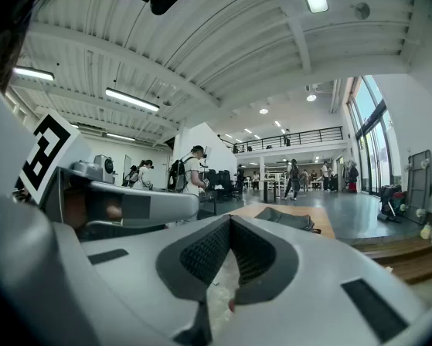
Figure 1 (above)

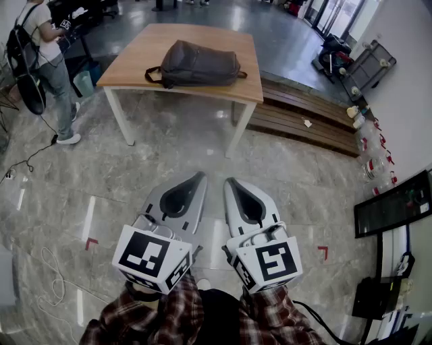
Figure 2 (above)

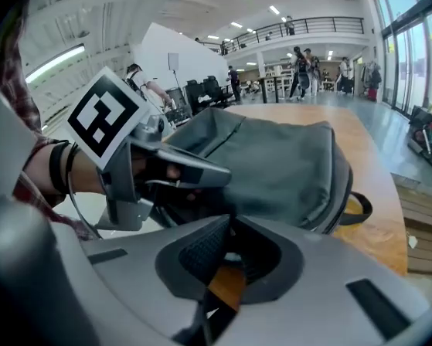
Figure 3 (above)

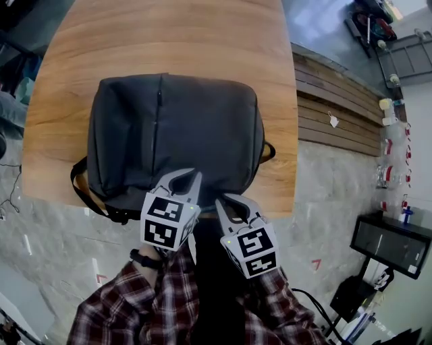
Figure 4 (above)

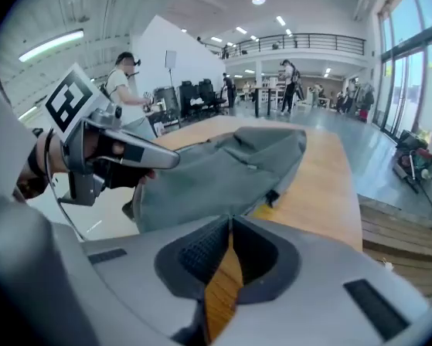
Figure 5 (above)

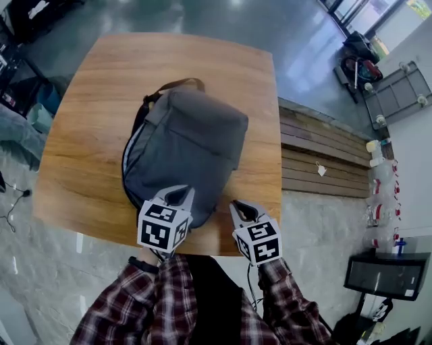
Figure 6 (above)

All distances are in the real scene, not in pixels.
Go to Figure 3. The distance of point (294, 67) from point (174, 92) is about 3.32 meters.
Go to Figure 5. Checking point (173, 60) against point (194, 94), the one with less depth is point (173, 60).
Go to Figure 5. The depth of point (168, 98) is 2.69 meters.
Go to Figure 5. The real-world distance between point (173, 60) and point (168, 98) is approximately 0.98 meters.
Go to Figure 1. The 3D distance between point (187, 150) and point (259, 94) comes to 2.77 meters.
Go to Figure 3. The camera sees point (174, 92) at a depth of 2.70 meters.
